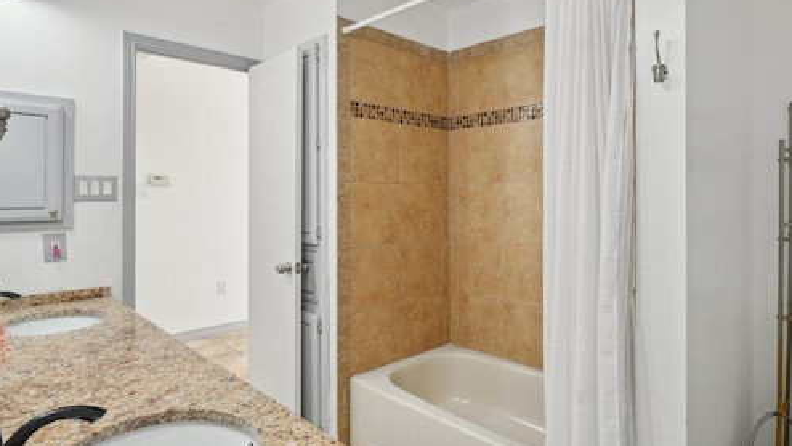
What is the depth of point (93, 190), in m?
2.203
